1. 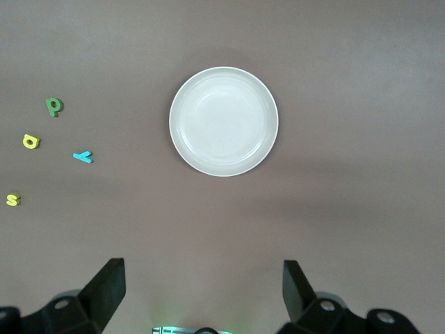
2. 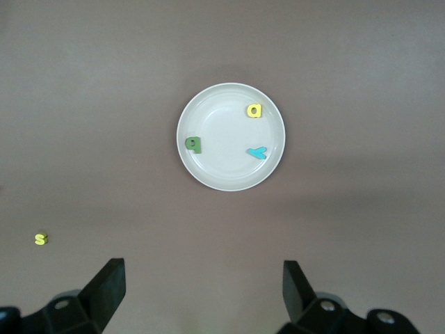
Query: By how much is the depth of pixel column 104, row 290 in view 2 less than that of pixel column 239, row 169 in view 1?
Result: 396mm.
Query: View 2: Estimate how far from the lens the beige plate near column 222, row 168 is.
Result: 523mm.
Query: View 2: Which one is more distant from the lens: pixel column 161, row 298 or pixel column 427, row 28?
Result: Pixel column 161, row 298.
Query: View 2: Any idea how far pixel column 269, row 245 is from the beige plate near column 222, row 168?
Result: 193mm.
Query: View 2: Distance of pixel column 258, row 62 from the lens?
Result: 483mm.
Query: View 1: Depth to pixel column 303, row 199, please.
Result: 556mm.
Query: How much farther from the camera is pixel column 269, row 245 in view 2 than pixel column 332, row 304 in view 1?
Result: 462mm.
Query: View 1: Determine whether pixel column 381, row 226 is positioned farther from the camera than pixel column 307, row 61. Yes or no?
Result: Yes.
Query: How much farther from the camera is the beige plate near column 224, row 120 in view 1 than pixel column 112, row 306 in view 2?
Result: 372mm.
